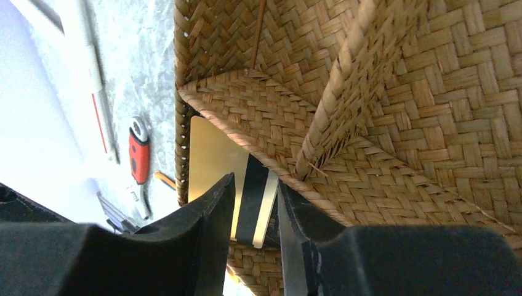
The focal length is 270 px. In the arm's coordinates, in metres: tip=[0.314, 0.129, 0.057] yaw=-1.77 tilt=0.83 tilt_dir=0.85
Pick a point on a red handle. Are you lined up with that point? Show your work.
Red handle: pixel (138, 147)
Going straight down, the gripper lands at: (261, 176)
Gap right in the picture ~ -0.252 m
Gap up in the picture ~ -0.082 m, ignoring height (the point only appears above the landing spot because of the viewpoint)
Picture right, in the arm's axes = (cos(yaw), sin(yaw)) = (cos(-1.77), sin(-1.77)) = (-0.198, -0.980)
Picture up, in the arm's axes = (-sin(yaw), cos(yaw)) = (0.980, -0.198)
Move = gap right * picture right + gap up * picture up = -0.252 * (-0.198, -0.980) + (-0.082) * (0.980, -0.198) = (-0.030, 0.263) m
Target = tip + move = (0.314, 0.129) + (-0.030, 0.263) = (0.284, 0.392) m
Length of the move = sqrt((-0.030)**2 + 0.263**2) = 0.265 m
Lined up (within 0.02 m)? 0.265 >= 0.02, so no
